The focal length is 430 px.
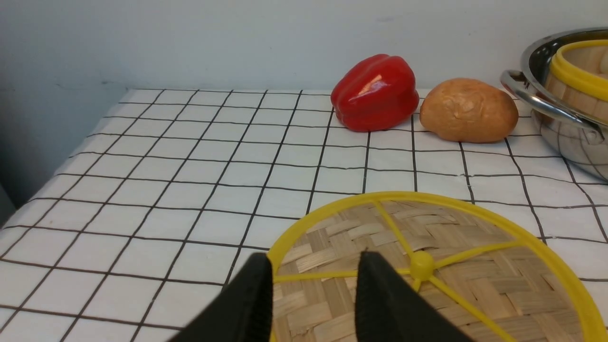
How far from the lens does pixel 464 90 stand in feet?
1.291

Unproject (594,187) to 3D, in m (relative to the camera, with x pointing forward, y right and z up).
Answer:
(0.358, 0.240, -0.009)

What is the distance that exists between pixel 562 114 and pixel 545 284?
0.151 metres

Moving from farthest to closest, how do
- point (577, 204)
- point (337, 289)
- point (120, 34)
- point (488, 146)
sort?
point (120, 34), point (488, 146), point (577, 204), point (337, 289)

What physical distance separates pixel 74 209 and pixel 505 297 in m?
0.334

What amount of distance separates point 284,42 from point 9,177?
1.584 ft

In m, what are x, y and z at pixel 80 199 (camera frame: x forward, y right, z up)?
(0.372, -0.194, -0.020)

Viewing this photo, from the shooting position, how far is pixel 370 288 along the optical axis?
98mm

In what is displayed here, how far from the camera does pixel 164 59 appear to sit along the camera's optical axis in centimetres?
51.8

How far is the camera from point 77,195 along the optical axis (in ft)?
1.237

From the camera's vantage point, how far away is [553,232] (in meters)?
0.321

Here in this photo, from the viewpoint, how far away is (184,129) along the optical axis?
46.1cm

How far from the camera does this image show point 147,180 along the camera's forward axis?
1.283ft

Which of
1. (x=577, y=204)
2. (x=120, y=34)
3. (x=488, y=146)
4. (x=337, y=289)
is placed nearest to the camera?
(x=337, y=289)

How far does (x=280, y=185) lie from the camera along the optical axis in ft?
1.244

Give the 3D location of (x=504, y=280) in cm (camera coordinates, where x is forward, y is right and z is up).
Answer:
(27.4, 12.6, -6.6)

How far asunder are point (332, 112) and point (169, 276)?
10.11 inches

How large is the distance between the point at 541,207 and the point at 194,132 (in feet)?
1.091

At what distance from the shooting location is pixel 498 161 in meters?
0.392

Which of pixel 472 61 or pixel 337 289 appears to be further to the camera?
pixel 472 61

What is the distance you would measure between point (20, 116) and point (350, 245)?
1.712ft

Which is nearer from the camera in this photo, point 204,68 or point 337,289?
point 337,289

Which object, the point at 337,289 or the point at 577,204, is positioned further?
the point at 577,204
